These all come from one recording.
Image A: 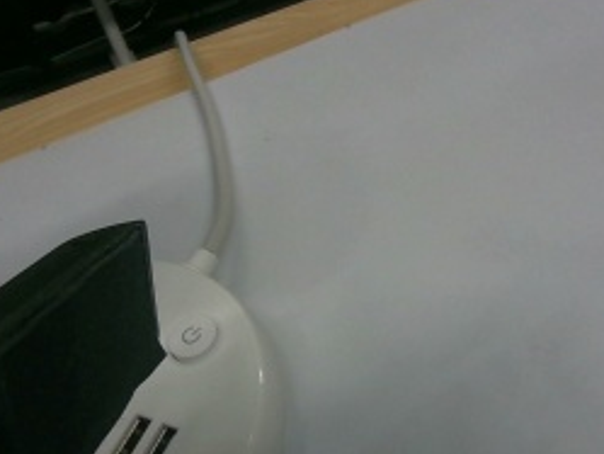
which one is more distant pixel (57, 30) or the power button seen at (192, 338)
Pixel (57, 30).

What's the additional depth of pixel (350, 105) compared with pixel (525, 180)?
About 6.0 centimeters.

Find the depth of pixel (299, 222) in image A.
About 23.8 centimeters.

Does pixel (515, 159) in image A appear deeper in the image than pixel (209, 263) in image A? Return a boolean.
True

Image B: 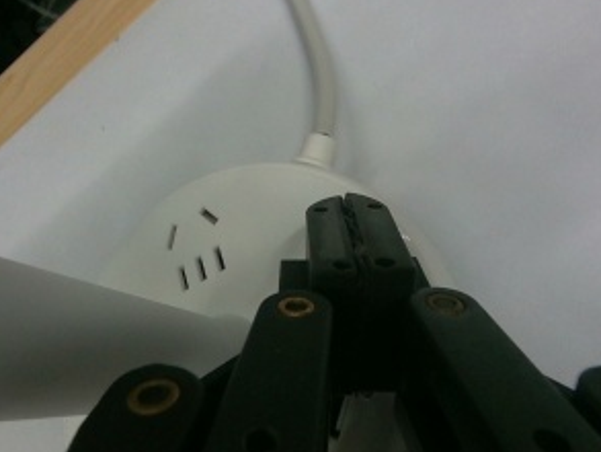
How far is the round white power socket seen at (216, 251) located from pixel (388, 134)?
About 7.1 centimeters.

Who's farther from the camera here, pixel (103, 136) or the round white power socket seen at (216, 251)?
Pixel (103, 136).

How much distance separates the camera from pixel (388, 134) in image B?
About 15.3 centimeters.

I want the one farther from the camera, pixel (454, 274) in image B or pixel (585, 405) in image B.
Pixel (454, 274) in image B.

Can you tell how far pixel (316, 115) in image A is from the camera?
About 29.2 centimeters.

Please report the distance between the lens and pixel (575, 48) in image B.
About 13.6 centimeters.

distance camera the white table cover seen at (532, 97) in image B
About 13.7 centimeters.

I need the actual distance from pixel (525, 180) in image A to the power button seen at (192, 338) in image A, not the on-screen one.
About 16.1 centimeters.

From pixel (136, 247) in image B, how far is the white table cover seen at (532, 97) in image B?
About 13.4 centimeters.

